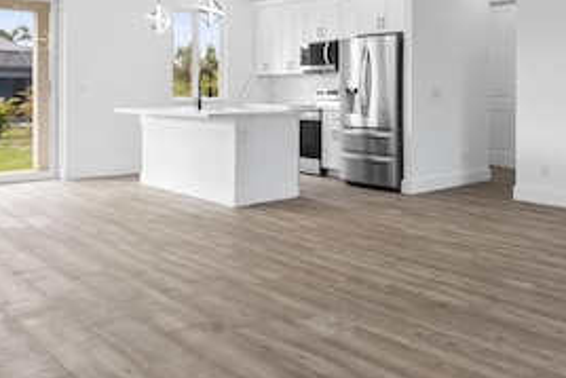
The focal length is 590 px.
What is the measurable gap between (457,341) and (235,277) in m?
1.57

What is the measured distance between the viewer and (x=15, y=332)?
3300 mm

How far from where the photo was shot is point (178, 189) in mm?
7159

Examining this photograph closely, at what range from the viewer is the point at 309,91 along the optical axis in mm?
9224

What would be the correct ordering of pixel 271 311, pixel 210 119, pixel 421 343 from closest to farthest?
pixel 421 343, pixel 271 311, pixel 210 119

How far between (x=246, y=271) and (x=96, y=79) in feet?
17.6

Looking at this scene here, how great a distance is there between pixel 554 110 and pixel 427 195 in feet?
5.57

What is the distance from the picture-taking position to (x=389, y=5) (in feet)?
23.0

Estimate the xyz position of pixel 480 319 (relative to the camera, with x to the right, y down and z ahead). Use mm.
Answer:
(1034, 665, 3086)

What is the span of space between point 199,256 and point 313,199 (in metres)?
2.31

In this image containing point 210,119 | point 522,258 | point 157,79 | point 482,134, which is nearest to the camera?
point 522,258

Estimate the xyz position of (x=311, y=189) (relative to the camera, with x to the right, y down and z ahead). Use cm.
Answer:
(39, -3, 731)

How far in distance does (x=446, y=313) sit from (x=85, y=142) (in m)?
6.49

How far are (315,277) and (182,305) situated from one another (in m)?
0.83

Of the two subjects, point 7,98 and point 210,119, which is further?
point 7,98

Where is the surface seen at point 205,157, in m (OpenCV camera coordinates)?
(-0.78, -0.38, 6.67)

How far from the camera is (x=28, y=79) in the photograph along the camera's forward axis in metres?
8.35

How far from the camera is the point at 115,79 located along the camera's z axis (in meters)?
8.66

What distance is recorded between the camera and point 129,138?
29.2 ft

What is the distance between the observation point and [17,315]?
11.6ft

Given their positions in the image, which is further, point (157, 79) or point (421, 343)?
point (157, 79)

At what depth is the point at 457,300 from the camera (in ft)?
11.1

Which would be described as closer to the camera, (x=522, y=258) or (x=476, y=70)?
(x=522, y=258)
